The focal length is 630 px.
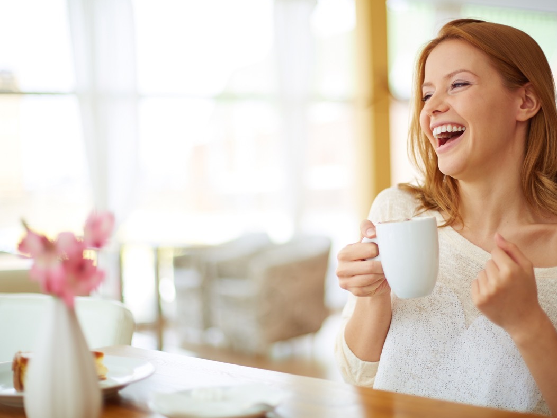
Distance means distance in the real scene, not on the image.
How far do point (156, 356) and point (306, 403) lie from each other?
0.37 metres

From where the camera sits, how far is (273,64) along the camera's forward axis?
587 centimetres

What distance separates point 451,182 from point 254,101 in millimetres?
4651

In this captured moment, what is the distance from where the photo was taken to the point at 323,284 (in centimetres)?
448

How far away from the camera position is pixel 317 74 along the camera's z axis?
614 cm

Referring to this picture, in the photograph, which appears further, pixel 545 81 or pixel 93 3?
pixel 93 3

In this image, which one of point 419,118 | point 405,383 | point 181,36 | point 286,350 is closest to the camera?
point 405,383

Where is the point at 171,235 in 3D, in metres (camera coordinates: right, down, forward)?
(-0.98, 0.24, 5.78)

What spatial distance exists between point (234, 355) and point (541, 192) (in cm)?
330

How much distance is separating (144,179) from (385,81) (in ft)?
8.40

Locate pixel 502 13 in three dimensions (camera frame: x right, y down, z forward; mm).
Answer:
(2598, -2264, 7194)

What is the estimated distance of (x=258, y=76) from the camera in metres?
5.91

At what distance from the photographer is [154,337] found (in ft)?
16.4

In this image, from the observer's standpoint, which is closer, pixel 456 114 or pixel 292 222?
pixel 456 114

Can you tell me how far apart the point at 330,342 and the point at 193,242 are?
1.34 meters

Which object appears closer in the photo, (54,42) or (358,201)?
(54,42)

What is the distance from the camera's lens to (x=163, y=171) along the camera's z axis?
560 cm

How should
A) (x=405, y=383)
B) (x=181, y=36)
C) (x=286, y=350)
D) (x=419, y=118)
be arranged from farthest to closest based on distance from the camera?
1. (x=181, y=36)
2. (x=286, y=350)
3. (x=419, y=118)
4. (x=405, y=383)

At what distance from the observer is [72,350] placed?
0.67 meters

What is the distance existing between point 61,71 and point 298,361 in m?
3.07

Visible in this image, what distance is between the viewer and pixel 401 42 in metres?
6.55

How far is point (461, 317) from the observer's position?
1.21 metres

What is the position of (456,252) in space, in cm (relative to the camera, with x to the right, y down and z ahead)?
(37, 9, 129)
